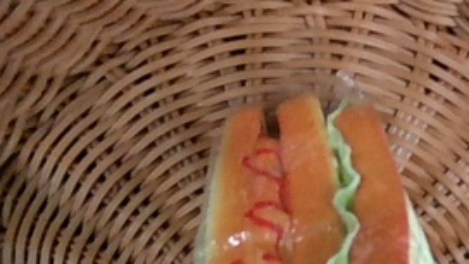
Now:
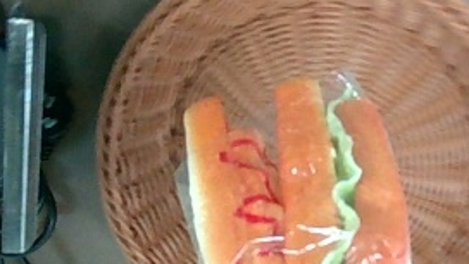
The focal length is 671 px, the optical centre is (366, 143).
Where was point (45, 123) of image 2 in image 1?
out of view
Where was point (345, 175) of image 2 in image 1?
moved
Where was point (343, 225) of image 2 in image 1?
moved
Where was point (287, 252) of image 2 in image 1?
moved
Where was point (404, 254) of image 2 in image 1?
moved
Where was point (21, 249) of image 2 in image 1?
out of view
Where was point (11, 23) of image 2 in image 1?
out of view
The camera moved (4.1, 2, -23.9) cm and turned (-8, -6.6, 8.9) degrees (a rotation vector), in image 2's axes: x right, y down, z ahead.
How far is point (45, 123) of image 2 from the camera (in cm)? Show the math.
In image 1: out of view, so can't triangulate
Estimated depth ≈ 45.9 cm
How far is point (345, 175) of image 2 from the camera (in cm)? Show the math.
In image 1: it moved, so can't triangulate
Estimated depth ≈ 16.5 cm
